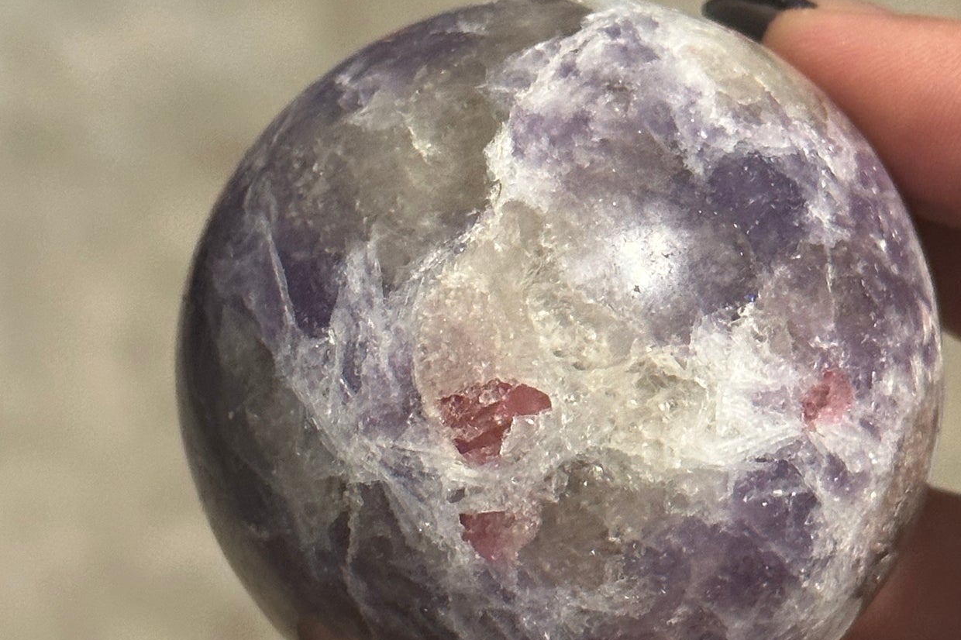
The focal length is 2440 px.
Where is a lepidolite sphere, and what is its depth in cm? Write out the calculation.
Pixel: (562, 373)
Endpoints: (185, 301), (932, 438)
Size in the image = sqrt((932 - 185)**2 + (438 - 301)**2) = 759 px
Physical size ~ 5.4 cm
Distance from the camera = focal length * physical size / size in the image = 2440 * 5.4 / 759 = 17.4 cm
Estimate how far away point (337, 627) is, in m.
0.178
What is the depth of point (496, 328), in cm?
16.8
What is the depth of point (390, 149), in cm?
17.5
